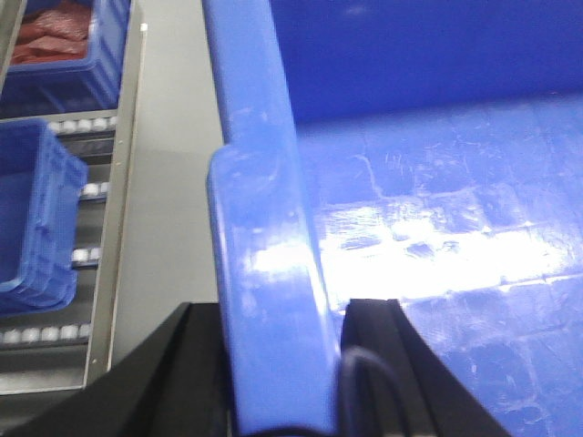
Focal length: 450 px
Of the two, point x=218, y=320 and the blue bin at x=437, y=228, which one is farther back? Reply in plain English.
Farther: the blue bin at x=437, y=228
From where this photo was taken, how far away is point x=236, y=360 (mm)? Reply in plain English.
Its depth is about 87 mm.
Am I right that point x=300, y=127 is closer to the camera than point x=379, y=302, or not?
Nope.
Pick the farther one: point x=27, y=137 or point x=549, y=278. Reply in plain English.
Point x=27, y=137 sits farther back.
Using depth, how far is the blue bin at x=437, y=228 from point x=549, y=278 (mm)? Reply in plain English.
Approximately 75 mm.
